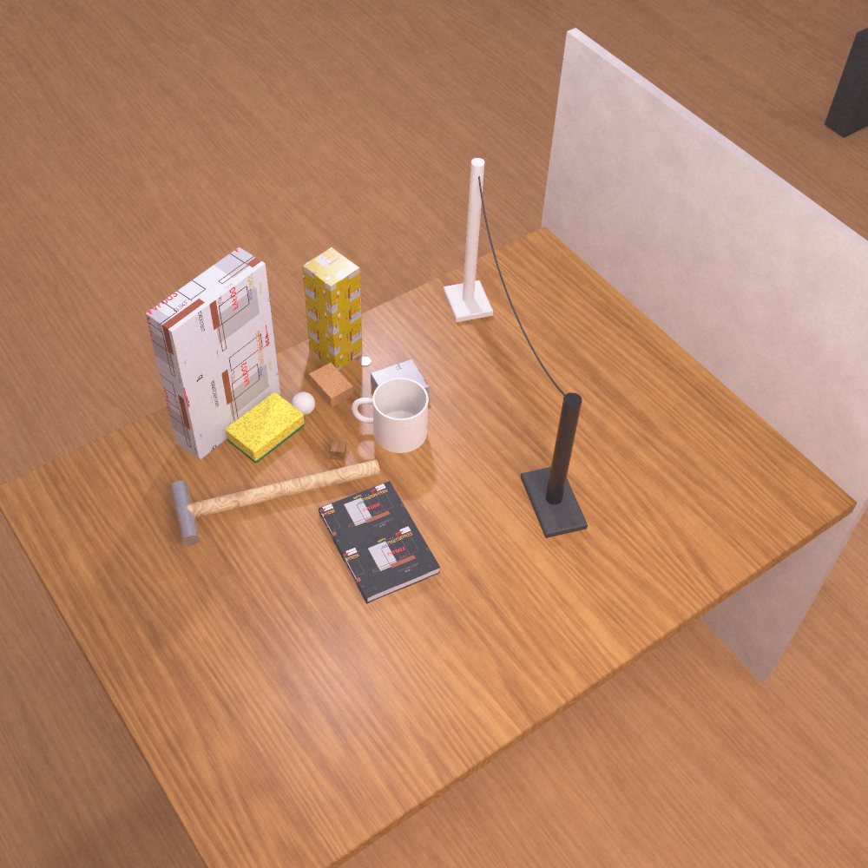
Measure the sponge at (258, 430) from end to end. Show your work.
True size ≈ 12.0 cm
Edges: (237, 448), (292, 405)
Size in pixels = √((292 - 237)² + (448 - 405)²) = 70 px
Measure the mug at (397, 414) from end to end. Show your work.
True size ≈ 12.2 cm
Edges: (378, 385), (418, 446)
Size in pixels = √((418 - 378)² + (446 - 385)²) = 73 px
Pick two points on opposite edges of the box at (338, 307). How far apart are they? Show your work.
True size ≈ 9.3 cm
Edges: (306, 310), (360, 306)
Size in pixels = √((360 - 306)² + (310 - 306)²) = 54 px
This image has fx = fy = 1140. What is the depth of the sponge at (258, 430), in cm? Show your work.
Depth = focal length × true size / size in pixels = 1140 × 12.0 / 70 = 195.4 cm
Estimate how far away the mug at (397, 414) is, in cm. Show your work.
Depth = focal length × true size / size in pixels = 1140 × 12.2 / 73 = 190.5 cm
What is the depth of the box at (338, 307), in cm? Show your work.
Depth = focal length × true size / size in pixels = 1140 × 9.3 / 54 = 196.3 cm
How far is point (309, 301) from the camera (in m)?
1.940
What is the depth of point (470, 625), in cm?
171.0
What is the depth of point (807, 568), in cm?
206.6
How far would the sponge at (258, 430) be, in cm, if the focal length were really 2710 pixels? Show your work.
Depth = focal length × true size / size in pixels = 2710 × 12.0 / 70 = 464.6 cm
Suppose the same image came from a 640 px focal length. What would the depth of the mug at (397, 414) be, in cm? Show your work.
Depth = focal length × true size / size in pixels = 640 × 12.2 / 73 = 107.0 cm
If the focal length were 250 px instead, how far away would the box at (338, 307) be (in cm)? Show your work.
Depth = focal length × true size / size in pixels = 250 × 9.3 / 54 = 43.1 cm
